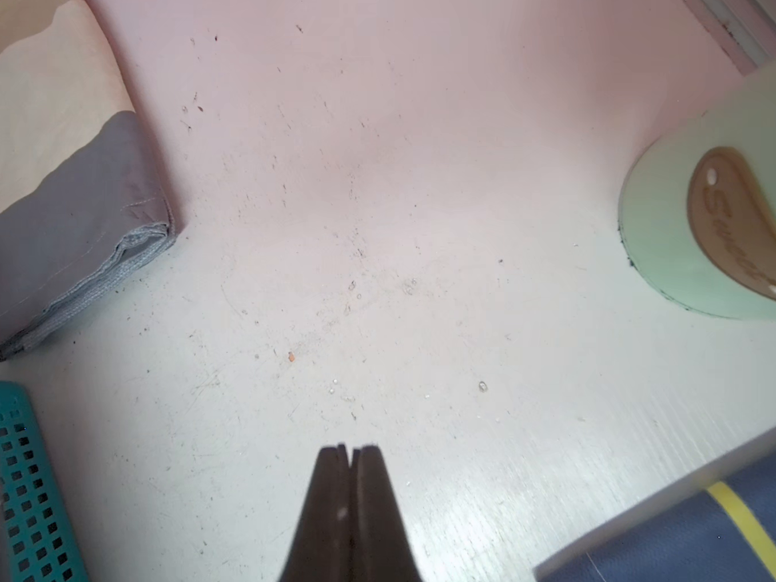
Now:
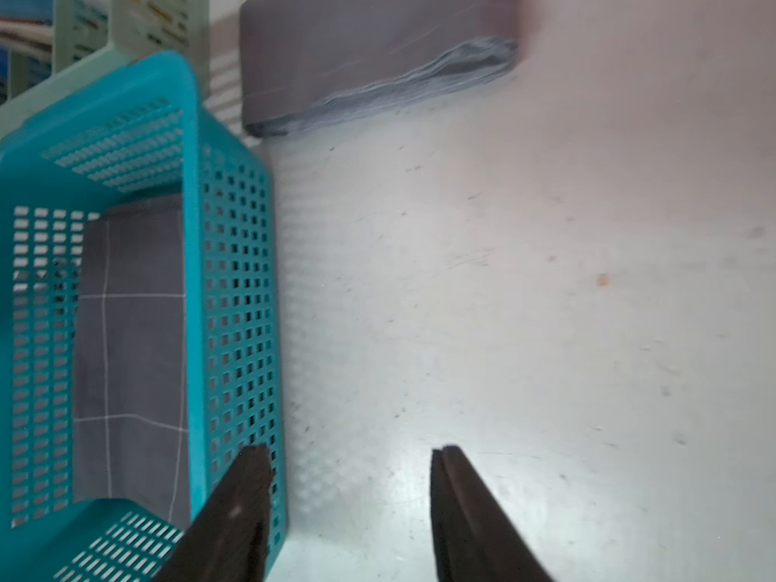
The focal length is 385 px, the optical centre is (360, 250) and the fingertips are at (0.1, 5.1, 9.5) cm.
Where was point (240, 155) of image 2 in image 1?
out of view
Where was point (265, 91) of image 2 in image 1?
out of view
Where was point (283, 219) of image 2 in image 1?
[51, 422]
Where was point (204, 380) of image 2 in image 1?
out of view
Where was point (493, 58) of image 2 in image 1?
[153, 237]
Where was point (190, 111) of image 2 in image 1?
out of view
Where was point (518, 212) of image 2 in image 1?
[224, 332]
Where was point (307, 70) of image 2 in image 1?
[23, 290]
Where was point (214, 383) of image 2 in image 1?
out of view
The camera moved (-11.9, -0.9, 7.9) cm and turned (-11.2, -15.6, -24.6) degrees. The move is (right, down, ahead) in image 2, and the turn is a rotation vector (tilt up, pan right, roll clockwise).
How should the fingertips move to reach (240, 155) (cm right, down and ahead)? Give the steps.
Same point in image 1: out of view, so can't triangulate
Depth: about 27.4 cm
Right of the camera: about -8.5 cm
Down from the camera: about -6.3 cm
Offset = (right, down, depth) - fingertips = (-8.5, -6.3, 27.4) - (0.1, 5.1, 9.5) = (-8.6, -11.4, 17.9) cm
Between the fingers? no
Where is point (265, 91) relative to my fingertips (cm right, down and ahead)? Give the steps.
Same point in image 1: out of view, so can't triangulate
Depth: about 29.5 cm
Right of the camera: about -7.3 cm
Down from the camera: about -11.4 cm
Offset = (right, down, depth) - fingertips = (-7.3, -11.4, 29.5) - (0.1, 5.1, 9.5) = (-7.4, -16.5, 20.0) cm
Between the fingers? no
